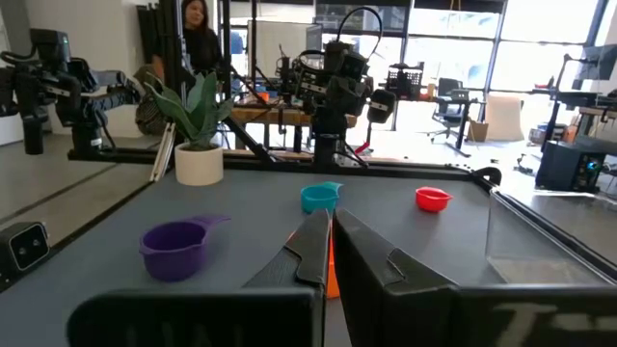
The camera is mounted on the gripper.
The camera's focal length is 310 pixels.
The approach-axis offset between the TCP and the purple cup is 19.3 centimetres.
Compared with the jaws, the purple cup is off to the left.
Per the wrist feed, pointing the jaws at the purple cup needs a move down.
